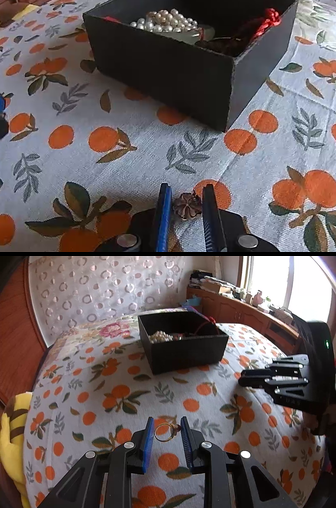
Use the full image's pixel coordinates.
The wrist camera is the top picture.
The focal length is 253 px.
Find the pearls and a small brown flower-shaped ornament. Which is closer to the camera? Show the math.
Pearls: pixel (165, 20), depth ≈ 20.0 cm
Small brown flower-shaped ornament: pixel (187, 205), depth ≈ 12.6 cm
Comparison: 12.6 < 20.0
Closer to the camera: small brown flower-shaped ornament
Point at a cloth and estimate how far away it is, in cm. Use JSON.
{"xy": [331, 140], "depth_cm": 15.5}
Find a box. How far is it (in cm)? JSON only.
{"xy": [168, 74], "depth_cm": 15.3}
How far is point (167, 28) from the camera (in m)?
0.199
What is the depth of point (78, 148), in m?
0.156
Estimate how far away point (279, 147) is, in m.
0.153
